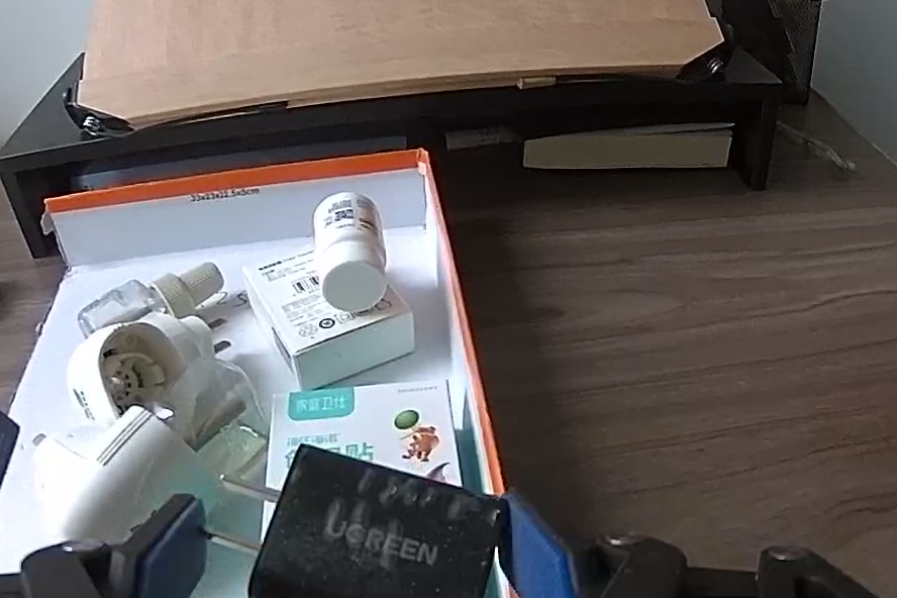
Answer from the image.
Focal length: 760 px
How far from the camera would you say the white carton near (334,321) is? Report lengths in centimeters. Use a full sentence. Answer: The depth of the white carton near (334,321) is 33.3 cm.
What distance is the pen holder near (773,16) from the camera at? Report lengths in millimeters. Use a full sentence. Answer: The pen holder near (773,16) sits 483 mm from the camera.
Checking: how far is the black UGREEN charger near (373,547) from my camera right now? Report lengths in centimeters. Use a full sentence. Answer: In camera coordinates, the black UGREEN charger near (373,547) has a depth of 12.7 cm.
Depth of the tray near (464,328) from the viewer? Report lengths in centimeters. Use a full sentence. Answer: The depth of the tray near (464,328) is 28.8 cm.
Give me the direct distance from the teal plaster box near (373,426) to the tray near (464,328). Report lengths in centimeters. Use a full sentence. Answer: distance from the teal plaster box near (373,426) to the tray near (464,328) is roughly 5.2 cm
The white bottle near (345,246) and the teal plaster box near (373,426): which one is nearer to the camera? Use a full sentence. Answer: Out of the white bottle near (345,246) and the teal plaster box near (373,426), closest to the camera is the teal plaster box.
